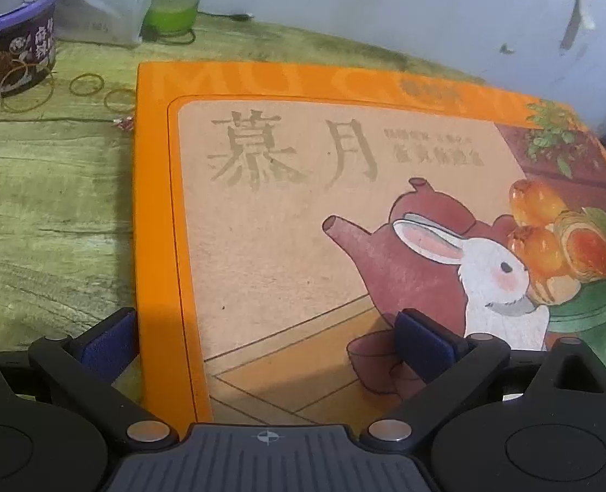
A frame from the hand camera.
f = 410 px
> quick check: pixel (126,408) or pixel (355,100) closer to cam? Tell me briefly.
Weighing pixel (126,408) against pixel (355,100) for camera distance, the nearer is pixel (126,408).
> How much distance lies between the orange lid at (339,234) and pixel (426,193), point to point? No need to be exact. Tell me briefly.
The distance from the orange lid at (339,234) to pixel (426,193) is 0.06 m.
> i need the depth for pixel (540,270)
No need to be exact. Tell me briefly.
The z-distance from the camera to pixel (540,270) is 0.19 m.
